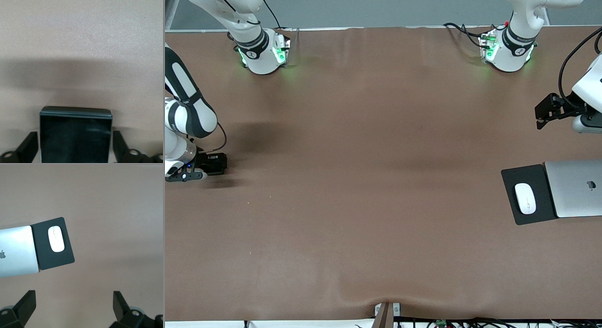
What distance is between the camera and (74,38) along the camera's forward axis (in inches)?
5.29

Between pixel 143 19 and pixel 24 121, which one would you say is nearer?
pixel 143 19

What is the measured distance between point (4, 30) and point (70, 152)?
134 millimetres

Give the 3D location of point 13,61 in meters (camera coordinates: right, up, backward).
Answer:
(-0.068, 0.020, -0.141)

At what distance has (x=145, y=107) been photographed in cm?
14.2

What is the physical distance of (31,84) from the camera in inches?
5.67

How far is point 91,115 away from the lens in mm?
130

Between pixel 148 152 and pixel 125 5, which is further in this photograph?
pixel 148 152

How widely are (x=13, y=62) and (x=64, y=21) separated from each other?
0.064 meters

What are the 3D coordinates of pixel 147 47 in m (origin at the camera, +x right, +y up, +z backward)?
(0.063, 0.033, -0.132)

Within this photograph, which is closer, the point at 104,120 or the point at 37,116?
the point at 104,120

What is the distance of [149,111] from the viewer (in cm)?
14.3

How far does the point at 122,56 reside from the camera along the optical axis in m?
0.135

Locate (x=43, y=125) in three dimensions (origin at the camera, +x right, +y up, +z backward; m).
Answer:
(-0.036, -0.042, -0.132)

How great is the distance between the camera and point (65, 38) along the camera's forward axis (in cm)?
13.5

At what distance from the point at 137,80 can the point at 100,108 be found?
0.047 meters

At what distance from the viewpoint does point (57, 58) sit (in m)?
0.138

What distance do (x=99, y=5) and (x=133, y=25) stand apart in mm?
36

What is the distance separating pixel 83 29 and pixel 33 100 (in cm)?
8.8

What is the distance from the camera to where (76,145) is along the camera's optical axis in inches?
5.27

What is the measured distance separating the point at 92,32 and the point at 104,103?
0.071 meters
